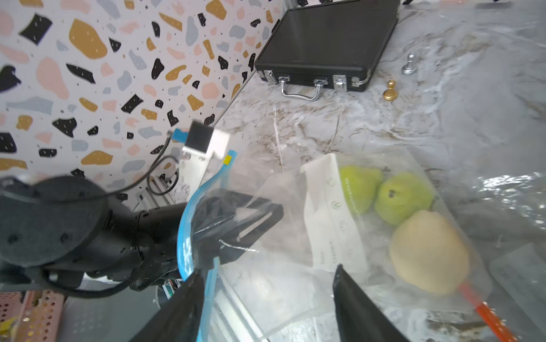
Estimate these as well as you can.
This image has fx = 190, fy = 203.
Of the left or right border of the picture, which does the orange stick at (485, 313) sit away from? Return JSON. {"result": "left"}
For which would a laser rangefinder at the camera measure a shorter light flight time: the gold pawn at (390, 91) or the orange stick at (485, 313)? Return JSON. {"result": "the orange stick"}
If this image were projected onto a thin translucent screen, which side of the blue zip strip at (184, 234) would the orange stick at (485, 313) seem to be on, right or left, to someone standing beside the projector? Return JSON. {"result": "right"}
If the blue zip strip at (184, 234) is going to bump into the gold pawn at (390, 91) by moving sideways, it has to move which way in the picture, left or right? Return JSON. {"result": "right"}
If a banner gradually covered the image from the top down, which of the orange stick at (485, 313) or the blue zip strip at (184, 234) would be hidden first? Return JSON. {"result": "the blue zip strip"}
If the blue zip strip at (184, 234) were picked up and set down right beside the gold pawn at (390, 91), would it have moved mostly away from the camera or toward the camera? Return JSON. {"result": "away from the camera"}
